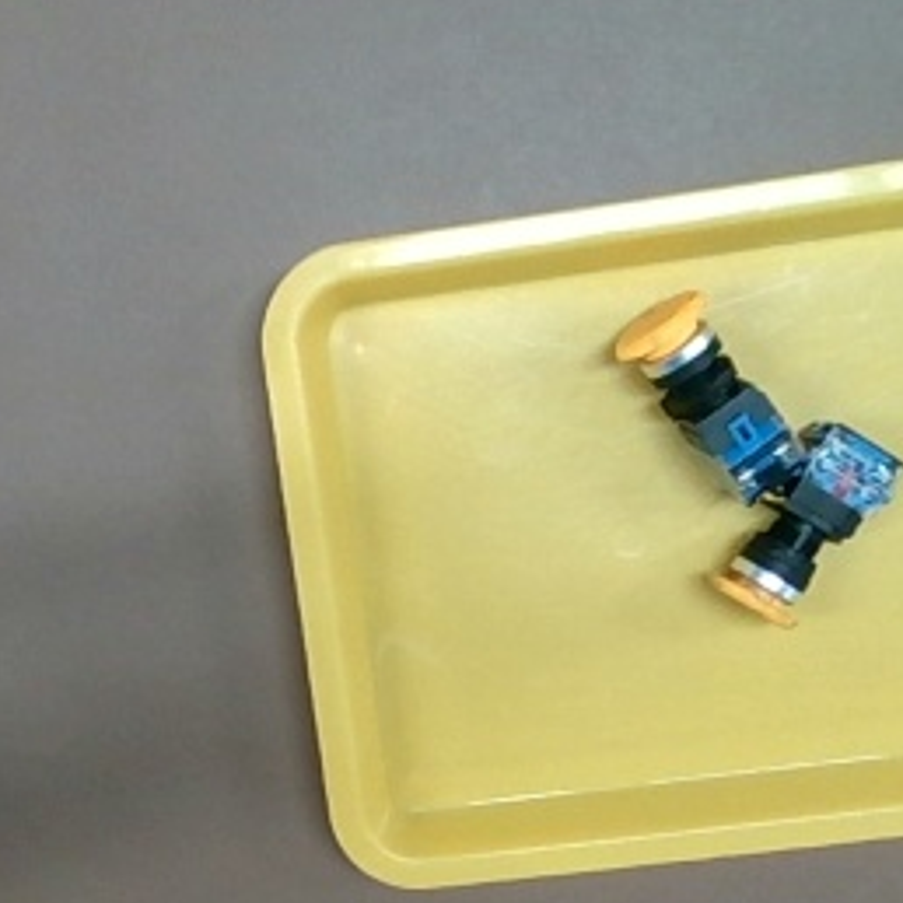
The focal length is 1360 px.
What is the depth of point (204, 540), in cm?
56.7
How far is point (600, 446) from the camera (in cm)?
54.7
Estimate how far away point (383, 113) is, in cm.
52.3
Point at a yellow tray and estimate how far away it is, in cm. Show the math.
Location: (540, 701)
Edges: (697, 193), (790, 845)
Span in pixels = √((790 − 697)² + (845 − 193)²) = 659 px
True span ≈ 26.2 cm
Depth = focal length × true span ÷ span in pixels = 1360 × 26.2 ÷ 659 = 54.1 cm
